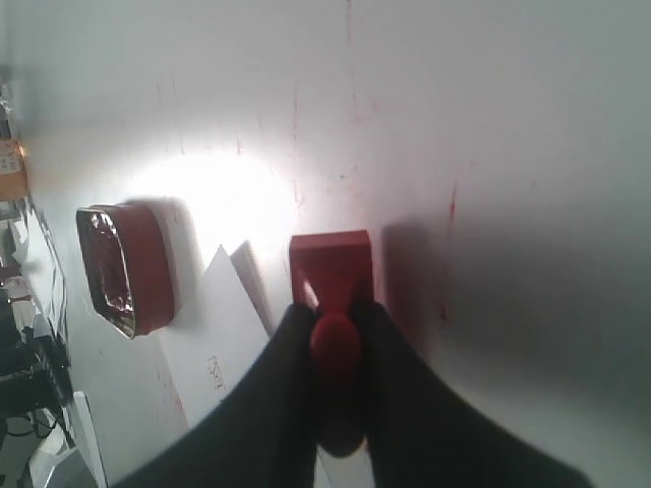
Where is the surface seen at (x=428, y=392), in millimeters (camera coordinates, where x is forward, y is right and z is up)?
(78, 16, -26)

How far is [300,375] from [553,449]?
0.195ft

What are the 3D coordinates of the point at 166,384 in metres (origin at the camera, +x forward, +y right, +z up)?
(0.325, -0.102, -0.104)

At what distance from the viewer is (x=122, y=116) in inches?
12.53

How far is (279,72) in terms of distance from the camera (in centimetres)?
17.2

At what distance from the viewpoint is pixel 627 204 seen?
3.55 inches

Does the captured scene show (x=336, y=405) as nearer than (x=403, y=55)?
Yes

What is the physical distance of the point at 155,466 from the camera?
0.061 metres

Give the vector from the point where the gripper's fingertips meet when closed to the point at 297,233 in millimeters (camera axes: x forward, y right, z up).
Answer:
(54, -11, 30)

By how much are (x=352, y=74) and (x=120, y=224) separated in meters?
0.195

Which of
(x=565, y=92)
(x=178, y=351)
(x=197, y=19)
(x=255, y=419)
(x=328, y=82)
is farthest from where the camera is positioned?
(x=178, y=351)

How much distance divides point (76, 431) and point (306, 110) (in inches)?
33.49

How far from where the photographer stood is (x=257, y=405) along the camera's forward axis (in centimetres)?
7.6

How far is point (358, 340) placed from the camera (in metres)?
0.097

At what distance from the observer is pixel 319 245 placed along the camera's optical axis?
0.114 metres

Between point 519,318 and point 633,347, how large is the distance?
0.074 feet

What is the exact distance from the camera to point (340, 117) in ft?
0.489

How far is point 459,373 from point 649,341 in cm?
4.7

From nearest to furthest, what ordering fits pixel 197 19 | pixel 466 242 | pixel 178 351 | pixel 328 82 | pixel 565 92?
pixel 565 92 → pixel 466 242 → pixel 328 82 → pixel 197 19 → pixel 178 351

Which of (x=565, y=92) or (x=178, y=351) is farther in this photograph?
(x=178, y=351)

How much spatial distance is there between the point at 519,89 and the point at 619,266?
0.040 meters

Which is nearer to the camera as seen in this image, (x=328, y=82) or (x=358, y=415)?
(x=358, y=415)

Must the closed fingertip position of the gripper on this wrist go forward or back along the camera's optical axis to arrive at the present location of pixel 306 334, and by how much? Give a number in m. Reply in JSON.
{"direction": "back", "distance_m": 0.019}

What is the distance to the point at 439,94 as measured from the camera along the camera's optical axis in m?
0.120

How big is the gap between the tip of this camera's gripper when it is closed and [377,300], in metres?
0.032

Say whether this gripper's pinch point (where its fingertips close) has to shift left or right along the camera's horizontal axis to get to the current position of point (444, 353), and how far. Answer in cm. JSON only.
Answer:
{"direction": "right", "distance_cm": 2.9}

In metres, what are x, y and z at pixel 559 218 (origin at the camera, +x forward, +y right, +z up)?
(0.100, 0.047, 0.001)
